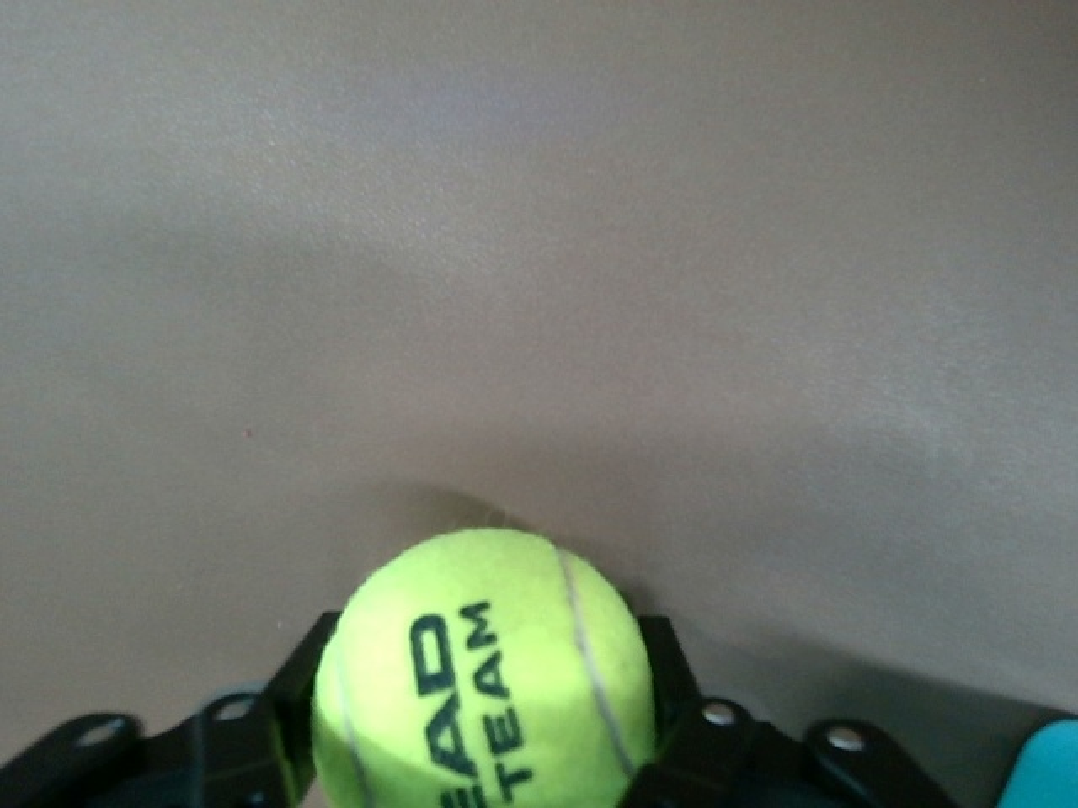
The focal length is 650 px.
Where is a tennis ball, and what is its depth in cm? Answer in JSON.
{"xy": [484, 677], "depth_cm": 10.8}
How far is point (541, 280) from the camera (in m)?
0.148
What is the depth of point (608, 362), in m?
0.150
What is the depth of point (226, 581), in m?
0.157
